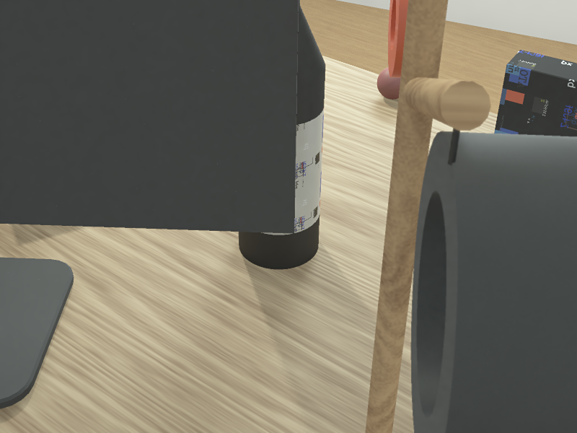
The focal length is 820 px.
The camera sees the point at column 159, row 107 at a depth of 54.8 centimeters.
Measured from the camera, the point at column 386, row 97 is 100.6 centimeters away.
The point at column 149, row 169 and the point at column 364, row 174 sit about 35.2 centimeters from each other.
Of the two, the point at column 364, row 174 and the point at column 555, row 200, the one nearest the camera is the point at column 555, row 200.
Looking at the point at column 463, row 136 and the point at column 266, row 216, what sits nearer the lens is the point at column 463, row 136.
